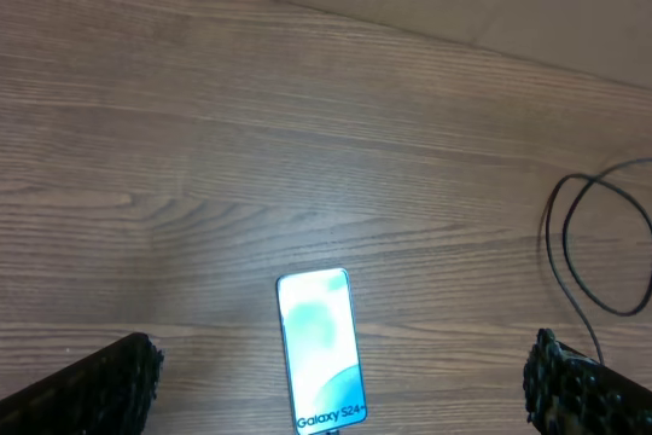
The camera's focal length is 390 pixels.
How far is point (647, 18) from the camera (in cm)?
49.1
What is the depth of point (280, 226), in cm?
42.3
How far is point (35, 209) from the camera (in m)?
0.358
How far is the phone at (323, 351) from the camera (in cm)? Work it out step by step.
Actual size ≈ 7.4 cm
Opposite edges: (285, 356), (356, 347)
Size in pixels = √((356 - 285)² + (356 - 347)²) = 72 px
Distance = focal length × actual size / size in pixels = 390 × 7.4 / 72 = 40.1 cm
